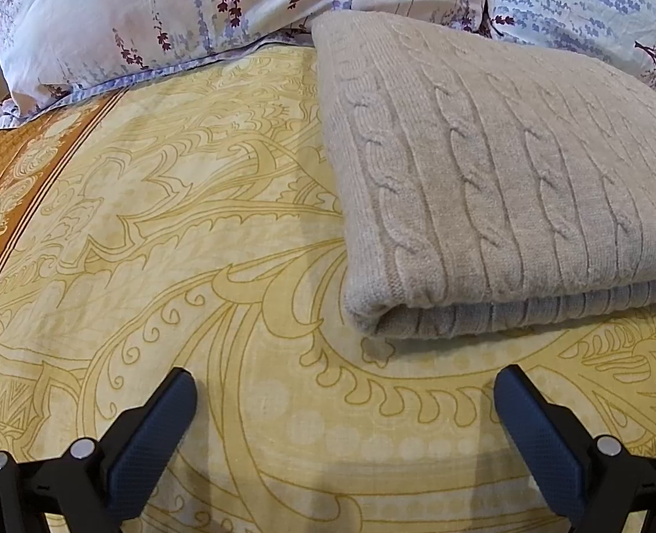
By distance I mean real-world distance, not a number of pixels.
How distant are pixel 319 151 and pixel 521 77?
0.346ft

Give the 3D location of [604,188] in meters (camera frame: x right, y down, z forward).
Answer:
(0.094, -0.028, 0.094)

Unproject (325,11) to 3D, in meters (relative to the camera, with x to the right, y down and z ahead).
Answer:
(-0.005, -0.208, 0.240)

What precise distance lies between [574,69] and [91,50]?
1.227ft

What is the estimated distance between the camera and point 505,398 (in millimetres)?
93

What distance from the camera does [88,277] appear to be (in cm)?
14.0

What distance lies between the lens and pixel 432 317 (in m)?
0.105

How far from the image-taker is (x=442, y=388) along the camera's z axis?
107mm

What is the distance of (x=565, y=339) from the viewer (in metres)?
0.113

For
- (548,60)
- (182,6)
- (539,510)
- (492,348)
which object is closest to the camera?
(539,510)

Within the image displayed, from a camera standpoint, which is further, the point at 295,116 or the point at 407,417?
the point at 295,116

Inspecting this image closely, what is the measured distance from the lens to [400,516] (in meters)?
0.084

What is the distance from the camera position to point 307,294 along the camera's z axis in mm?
130

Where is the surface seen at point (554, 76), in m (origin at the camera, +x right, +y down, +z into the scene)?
(0.113, -0.098, 0.137)

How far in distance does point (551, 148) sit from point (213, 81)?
24.5 centimetres

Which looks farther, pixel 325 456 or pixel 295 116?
pixel 295 116

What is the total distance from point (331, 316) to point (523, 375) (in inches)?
2.64

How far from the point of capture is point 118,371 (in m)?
0.113

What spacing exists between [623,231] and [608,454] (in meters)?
0.075

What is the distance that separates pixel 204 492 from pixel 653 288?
0.186 meters

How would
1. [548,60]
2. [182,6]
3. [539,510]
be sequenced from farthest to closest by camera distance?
[182,6], [548,60], [539,510]

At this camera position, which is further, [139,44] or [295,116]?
[139,44]

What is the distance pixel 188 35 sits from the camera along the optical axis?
0.240 metres
